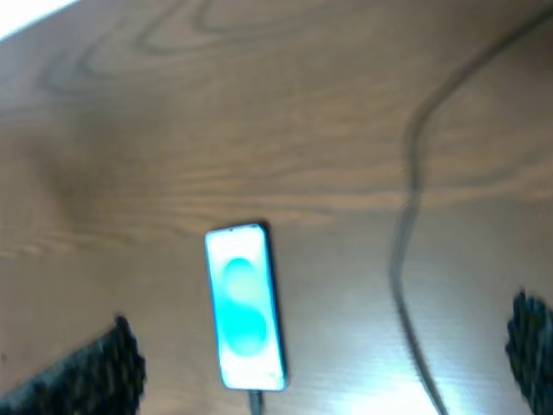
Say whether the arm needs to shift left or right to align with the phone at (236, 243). Left!
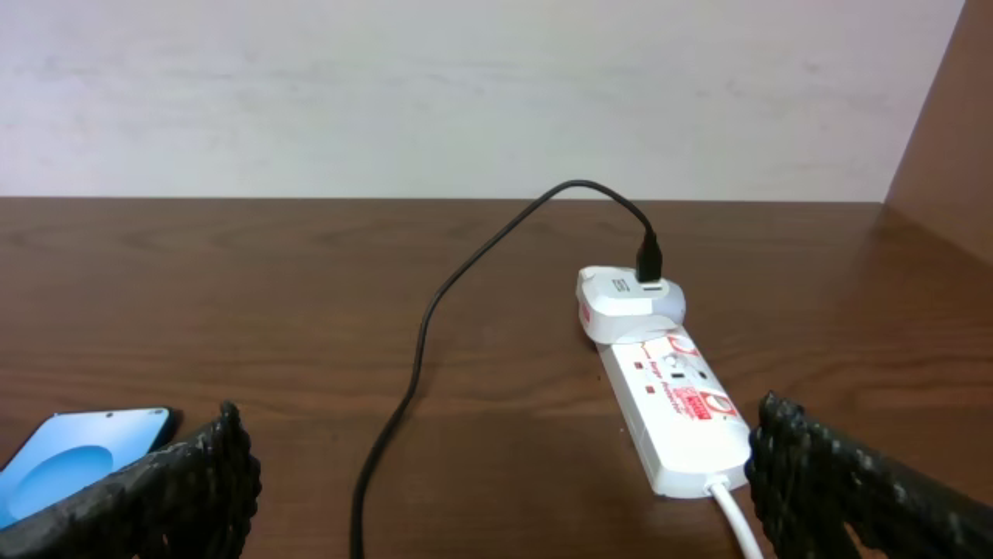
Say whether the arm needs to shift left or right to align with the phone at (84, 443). Left!
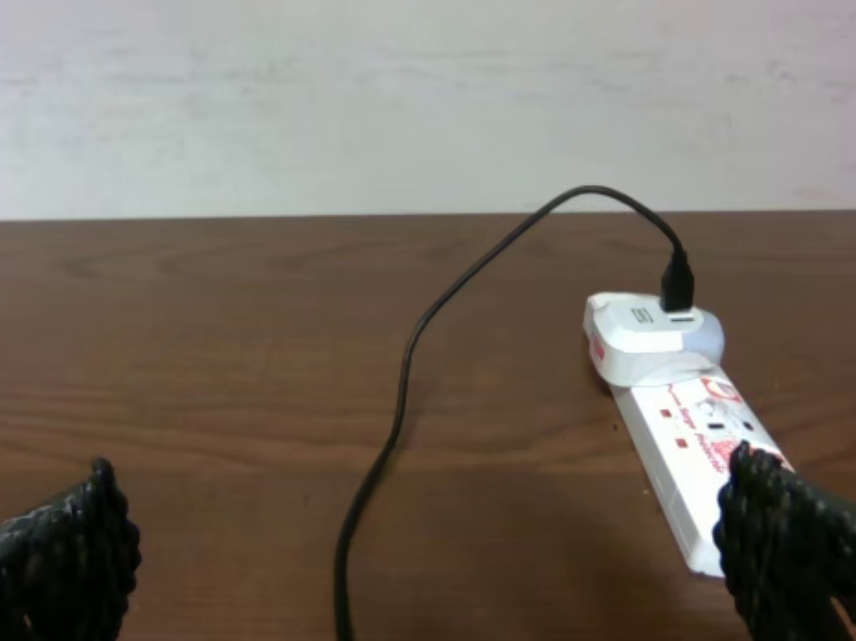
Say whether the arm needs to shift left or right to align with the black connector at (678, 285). Right!
